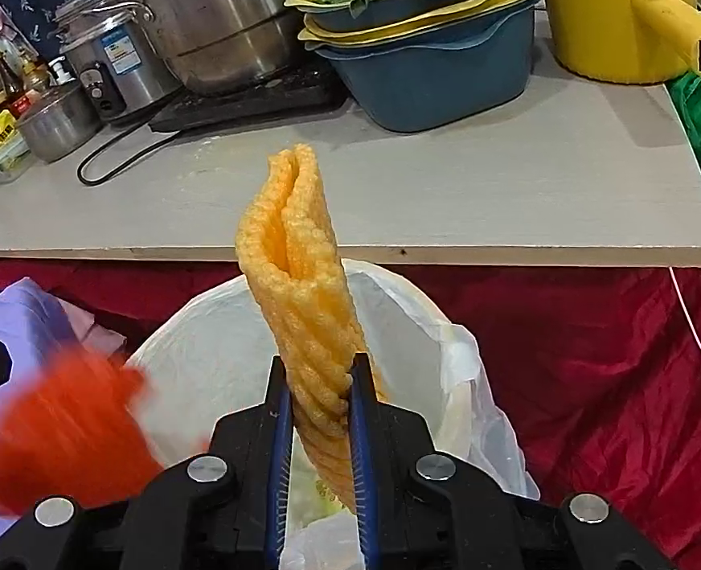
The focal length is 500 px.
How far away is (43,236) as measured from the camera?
572 mm

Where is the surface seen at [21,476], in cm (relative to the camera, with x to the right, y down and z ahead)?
(-12.8, 7.9, 15.5)

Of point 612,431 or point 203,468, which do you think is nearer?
point 203,468

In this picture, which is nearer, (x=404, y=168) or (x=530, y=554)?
(x=530, y=554)

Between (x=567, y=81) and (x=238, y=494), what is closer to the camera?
(x=238, y=494)

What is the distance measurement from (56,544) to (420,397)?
0.324 meters

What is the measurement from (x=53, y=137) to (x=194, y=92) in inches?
16.97

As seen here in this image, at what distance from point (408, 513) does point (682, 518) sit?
580 millimetres

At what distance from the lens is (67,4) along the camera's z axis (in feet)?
2.143

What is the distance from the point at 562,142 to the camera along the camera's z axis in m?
0.358

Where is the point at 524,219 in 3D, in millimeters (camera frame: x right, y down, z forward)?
(114, -41, 310)

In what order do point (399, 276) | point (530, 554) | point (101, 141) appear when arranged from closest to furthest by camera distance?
point (530, 554)
point (399, 276)
point (101, 141)

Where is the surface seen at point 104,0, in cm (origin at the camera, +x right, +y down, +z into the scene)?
(-40.8, -47.1, 65.9)

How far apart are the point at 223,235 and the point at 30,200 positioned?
539 mm

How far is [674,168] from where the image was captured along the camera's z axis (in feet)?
0.966

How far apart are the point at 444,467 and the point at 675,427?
1.879ft

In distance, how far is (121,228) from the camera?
49.2 cm

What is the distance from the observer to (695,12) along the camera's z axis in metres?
0.253

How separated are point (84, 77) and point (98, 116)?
15.2 centimetres

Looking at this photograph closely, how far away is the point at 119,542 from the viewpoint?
0.065m

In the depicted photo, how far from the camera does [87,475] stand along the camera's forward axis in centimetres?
16.9

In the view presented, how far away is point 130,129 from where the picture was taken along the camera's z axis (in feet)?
2.503

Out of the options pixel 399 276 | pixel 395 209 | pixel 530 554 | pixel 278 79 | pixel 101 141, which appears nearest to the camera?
pixel 530 554
